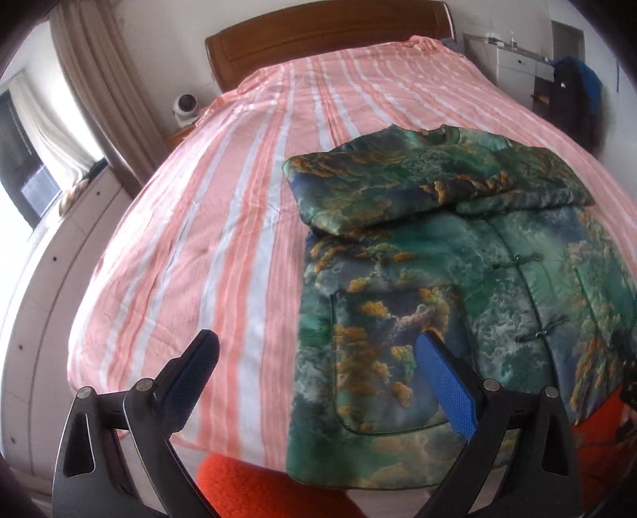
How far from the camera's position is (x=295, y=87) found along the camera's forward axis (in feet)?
3.46

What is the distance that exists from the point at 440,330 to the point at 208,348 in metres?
0.20

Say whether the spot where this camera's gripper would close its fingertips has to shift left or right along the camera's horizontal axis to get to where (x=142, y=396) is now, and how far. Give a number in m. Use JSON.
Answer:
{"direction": "left", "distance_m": 0.057}

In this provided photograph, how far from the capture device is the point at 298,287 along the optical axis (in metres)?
0.30

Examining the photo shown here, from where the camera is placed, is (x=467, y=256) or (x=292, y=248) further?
(x=292, y=248)

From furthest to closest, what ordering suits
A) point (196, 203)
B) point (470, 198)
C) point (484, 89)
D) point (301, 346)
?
1. point (484, 89)
2. point (196, 203)
3. point (470, 198)
4. point (301, 346)

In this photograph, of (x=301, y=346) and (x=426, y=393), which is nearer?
(x=426, y=393)

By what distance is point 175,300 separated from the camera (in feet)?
1.09

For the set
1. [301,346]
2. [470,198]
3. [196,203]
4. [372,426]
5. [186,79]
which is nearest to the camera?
[372,426]

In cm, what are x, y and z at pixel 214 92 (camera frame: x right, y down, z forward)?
(-89.0, -151.7, 159.3)

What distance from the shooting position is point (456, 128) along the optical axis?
446 mm

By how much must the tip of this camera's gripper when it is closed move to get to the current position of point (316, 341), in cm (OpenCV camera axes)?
(0.0, 3.9, 9.8)

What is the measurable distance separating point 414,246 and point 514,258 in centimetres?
14.2

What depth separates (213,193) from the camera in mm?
494

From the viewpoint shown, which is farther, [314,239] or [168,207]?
[168,207]

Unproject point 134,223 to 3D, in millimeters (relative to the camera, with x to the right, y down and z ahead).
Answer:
(-545, -127, 572)

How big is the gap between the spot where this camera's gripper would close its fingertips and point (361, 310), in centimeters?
11.6

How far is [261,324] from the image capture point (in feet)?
0.93

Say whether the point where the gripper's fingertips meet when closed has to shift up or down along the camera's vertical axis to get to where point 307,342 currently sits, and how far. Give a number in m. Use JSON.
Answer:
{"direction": "down", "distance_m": 0.040}

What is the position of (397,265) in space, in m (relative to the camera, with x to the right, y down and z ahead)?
(0.089, 0.000, 0.260)

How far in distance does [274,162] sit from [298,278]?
34.2 centimetres

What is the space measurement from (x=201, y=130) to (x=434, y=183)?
1.22 metres

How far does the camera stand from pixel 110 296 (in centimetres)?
36.7

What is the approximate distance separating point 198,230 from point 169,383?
414 mm

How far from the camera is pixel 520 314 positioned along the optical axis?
0.637ft

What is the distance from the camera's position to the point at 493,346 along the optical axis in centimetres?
18.7

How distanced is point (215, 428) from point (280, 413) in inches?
3.22
